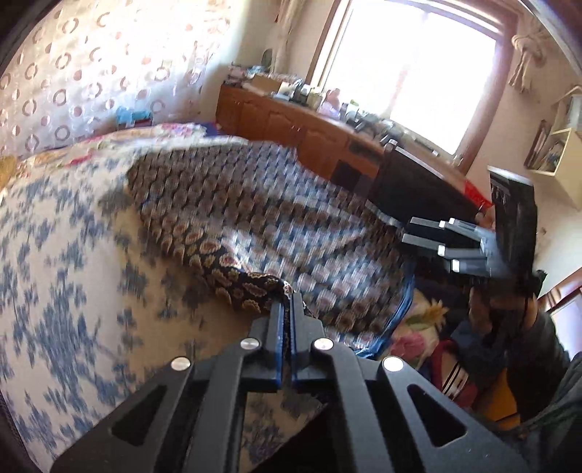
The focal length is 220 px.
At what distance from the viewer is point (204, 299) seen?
17.2cm

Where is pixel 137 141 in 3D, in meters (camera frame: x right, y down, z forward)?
(-0.791, -0.524, 0.880)

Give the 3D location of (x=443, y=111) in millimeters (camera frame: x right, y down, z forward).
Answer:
(1062, -897, 1065)

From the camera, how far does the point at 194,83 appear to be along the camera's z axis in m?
1.501

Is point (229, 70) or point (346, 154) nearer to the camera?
point (346, 154)

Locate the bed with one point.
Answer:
(54, 262)

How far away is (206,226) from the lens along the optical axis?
0.199 m

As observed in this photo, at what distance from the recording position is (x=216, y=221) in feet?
0.710

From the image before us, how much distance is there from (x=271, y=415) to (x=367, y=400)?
0.356ft

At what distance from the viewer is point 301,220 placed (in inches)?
10.04

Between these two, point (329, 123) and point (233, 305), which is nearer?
point (233, 305)

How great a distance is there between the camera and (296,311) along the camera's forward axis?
0.103 m

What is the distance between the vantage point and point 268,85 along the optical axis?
56.84 inches

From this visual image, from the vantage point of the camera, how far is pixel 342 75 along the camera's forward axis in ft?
4.720

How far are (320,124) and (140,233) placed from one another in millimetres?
1321

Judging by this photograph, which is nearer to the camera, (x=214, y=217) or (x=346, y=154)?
(x=214, y=217)

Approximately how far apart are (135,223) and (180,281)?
3.87 inches

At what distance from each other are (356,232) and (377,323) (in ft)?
0.400
